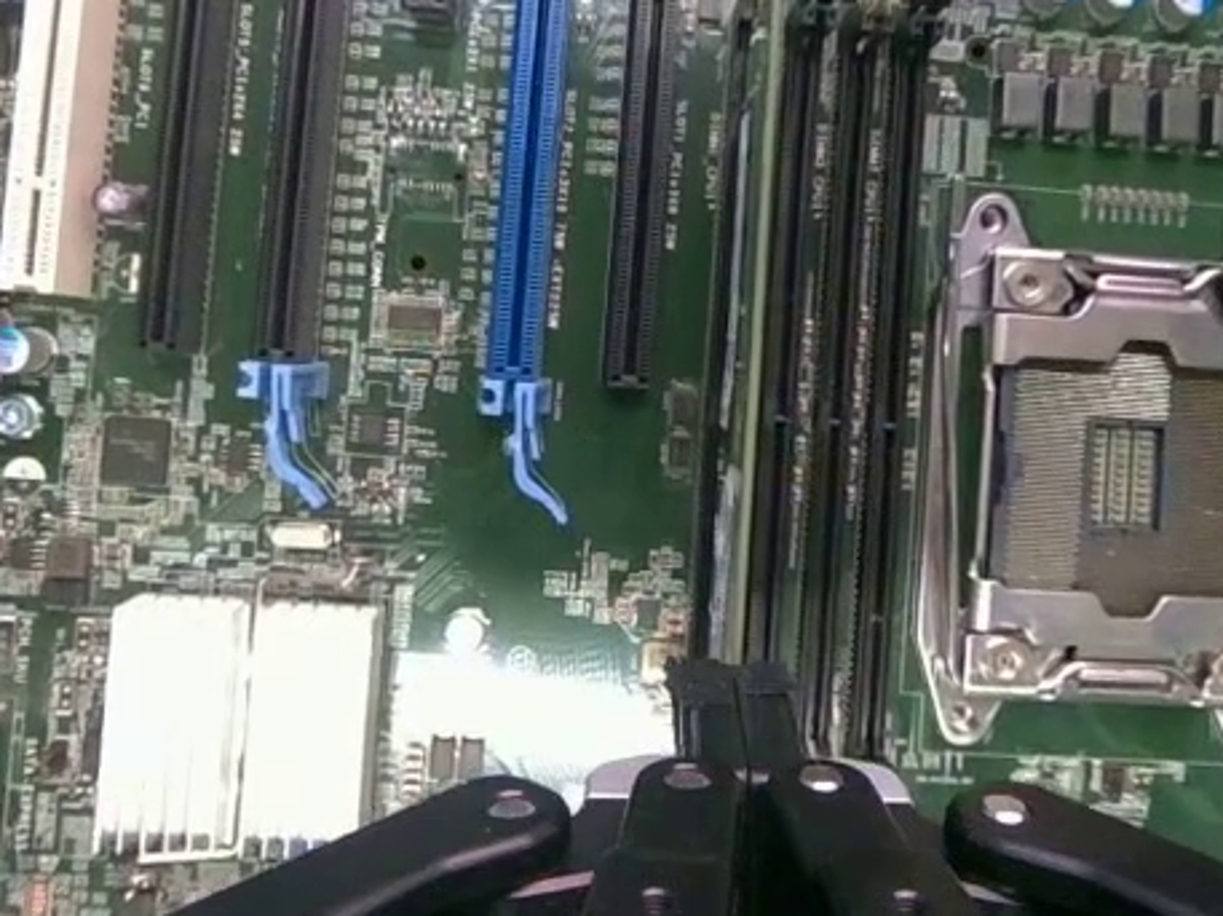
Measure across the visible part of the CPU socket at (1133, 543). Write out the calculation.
Real span ≈ 8.4 cm
Opposite edges: (1127, 701), (1144, 257)
Apparent span = √((1144 - 1127)² + (701 - 257)²) = 444 px
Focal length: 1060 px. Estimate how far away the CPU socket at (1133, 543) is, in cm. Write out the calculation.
Depth = focal length · real span / apparent span = 1060 · 8.4 / 444 = 20.1 cm
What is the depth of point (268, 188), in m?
0.190
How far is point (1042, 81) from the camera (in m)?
0.203
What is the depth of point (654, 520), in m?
0.195
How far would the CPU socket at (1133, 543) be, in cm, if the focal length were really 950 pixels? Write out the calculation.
Depth = focal length · real span / apparent span = 950 · 8.4 / 444 = 18.0 cm
